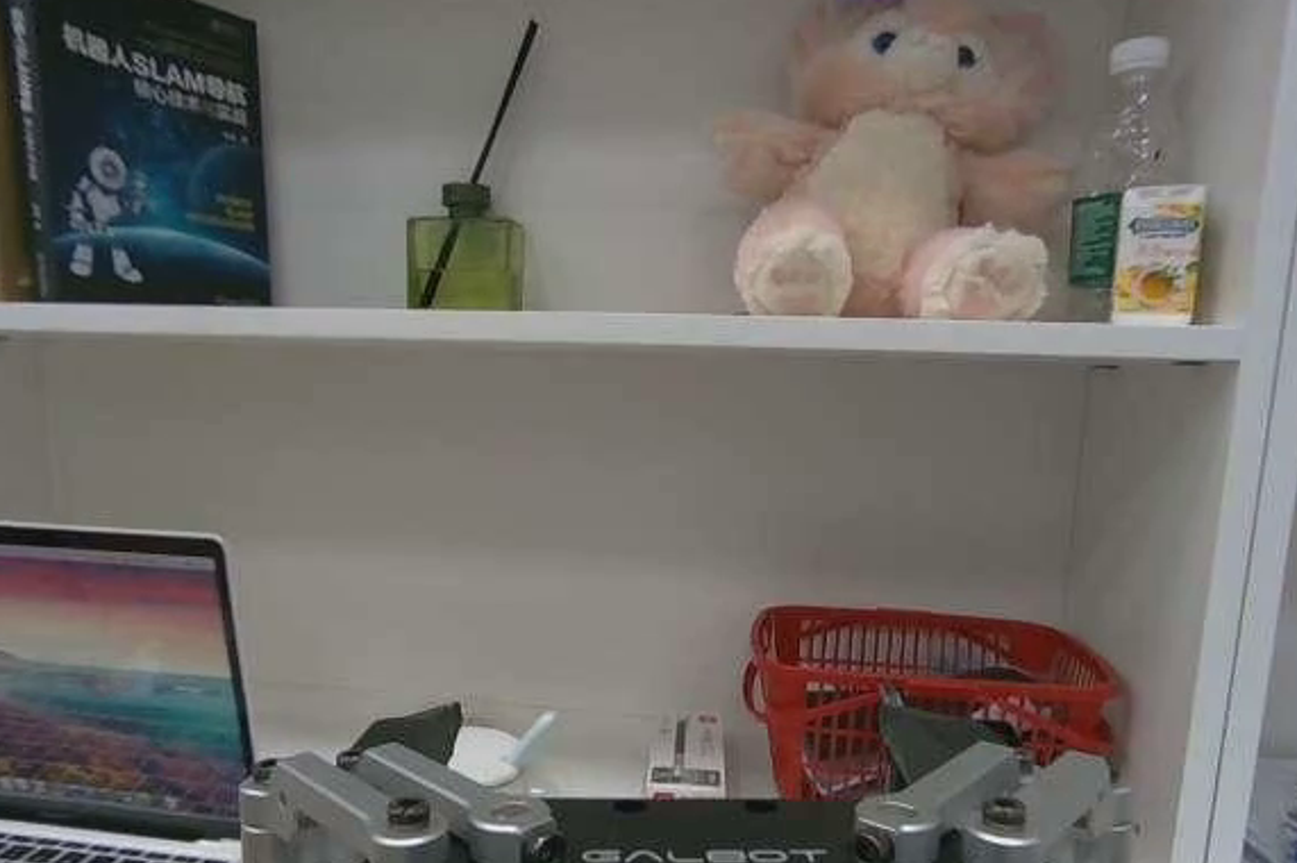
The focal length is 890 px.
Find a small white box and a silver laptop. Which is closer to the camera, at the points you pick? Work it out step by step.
Small white box: at (689, 748), depth ≈ 69.5 cm
Silver laptop: at (82, 736), depth ≈ 54.6 cm
Compare the depths: 54.6 < 69.5
Closer to the camera: silver laptop
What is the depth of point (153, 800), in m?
0.552
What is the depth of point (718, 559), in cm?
78.2
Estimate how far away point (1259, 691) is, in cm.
50.4
